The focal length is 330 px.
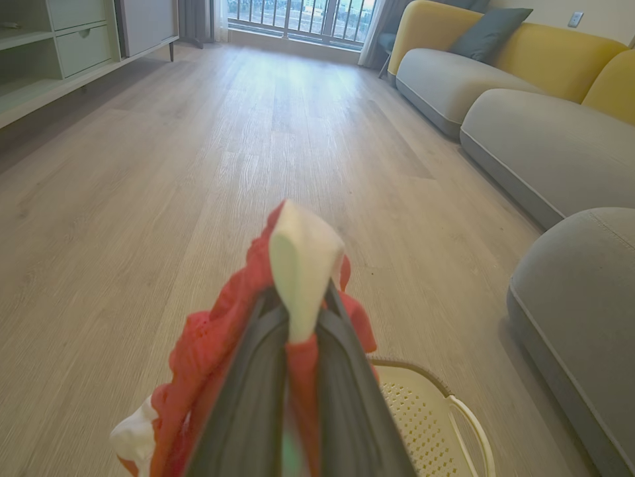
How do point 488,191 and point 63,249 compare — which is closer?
point 63,249

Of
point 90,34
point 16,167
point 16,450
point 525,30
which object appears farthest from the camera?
point 525,30

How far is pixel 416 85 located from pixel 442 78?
352 millimetres

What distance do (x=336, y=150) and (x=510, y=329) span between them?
1026mm

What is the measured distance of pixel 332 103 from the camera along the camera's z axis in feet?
7.005

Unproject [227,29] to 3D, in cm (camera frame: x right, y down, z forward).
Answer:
(-92.3, -212.9, 315.5)

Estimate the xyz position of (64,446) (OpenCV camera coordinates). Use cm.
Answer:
(-37.7, 31.1, 46.0)

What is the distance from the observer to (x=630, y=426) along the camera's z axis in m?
0.466

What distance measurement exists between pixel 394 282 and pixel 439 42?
8.629 feet

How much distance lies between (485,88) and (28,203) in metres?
2.060

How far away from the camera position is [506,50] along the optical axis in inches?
89.06

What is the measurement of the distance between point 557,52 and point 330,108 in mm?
1380

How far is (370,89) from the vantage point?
264.3 cm

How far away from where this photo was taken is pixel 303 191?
3.782 feet

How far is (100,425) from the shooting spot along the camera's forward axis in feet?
1.613

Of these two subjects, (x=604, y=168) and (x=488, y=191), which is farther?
(x=488, y=191)

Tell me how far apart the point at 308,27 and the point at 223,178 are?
3.283 m

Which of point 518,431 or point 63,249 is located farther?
point 63,249

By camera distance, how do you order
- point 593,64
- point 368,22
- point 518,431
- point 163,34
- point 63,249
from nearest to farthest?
point 518,431
point 63,249
point 593,64
point 163,34
point 368,22

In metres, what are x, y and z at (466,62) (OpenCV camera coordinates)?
(0.999, -1.182, 2.125)

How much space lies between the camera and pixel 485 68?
2.035m

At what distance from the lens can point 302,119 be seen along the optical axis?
177.3cm

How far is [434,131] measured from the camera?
200.2 centimetres
